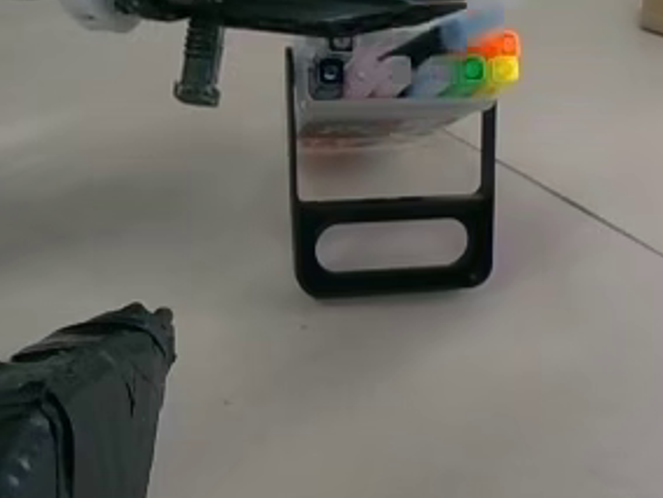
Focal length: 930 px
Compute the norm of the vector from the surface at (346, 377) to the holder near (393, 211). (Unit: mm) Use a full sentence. Measured point to point, the surface at (346, 377) and the holder near (393, 211) are 63 mm apart.
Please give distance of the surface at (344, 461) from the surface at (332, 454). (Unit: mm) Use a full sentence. Measured in 3D, the distance from the surface at (344, 461) to the surface at (332, 454) is 4 mm.
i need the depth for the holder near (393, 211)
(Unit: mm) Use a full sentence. The holder near (393, 211) has a depth from the camera of 328 mm.
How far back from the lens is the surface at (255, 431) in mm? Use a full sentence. The distance from the camera to the surface at (255, 431) is 285 mm.
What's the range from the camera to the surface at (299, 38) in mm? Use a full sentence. The surface at (299, 38) sits 310 mm from the camera.
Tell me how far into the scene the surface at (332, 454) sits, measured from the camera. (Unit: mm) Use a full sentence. From where the picture was taken, the surface at (332, 454) is about 278 mm away.
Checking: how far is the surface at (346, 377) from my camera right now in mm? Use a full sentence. Measured from the camera, the surface at (346, 377) is 305 mm away.
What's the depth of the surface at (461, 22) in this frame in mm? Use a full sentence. The camera sees the surface at (461, 22) at a depth of 301 mm.
